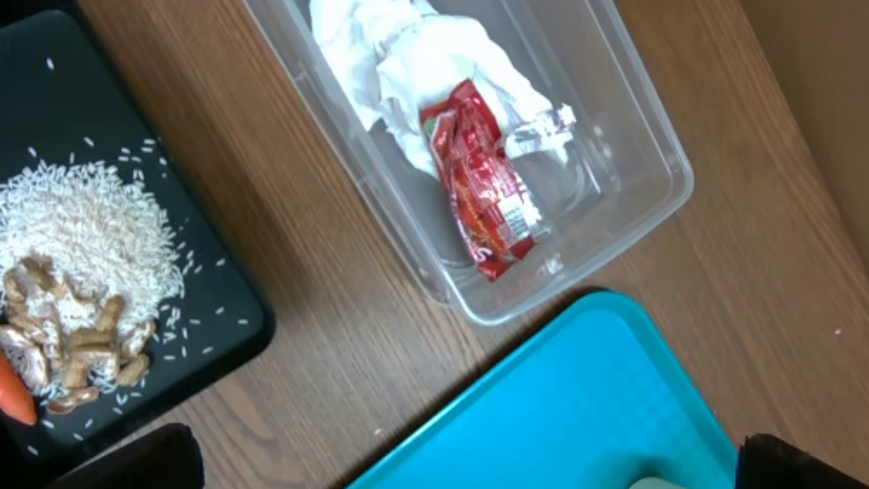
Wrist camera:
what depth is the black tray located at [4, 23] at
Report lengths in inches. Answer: It's 13.8 in away.
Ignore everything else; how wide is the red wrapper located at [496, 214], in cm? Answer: Something like 4.9 cm.
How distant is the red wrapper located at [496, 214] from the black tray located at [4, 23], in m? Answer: Around 0.335 m, point to point.
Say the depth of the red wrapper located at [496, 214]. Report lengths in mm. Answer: Roughly 397 mm from the viewpoint.
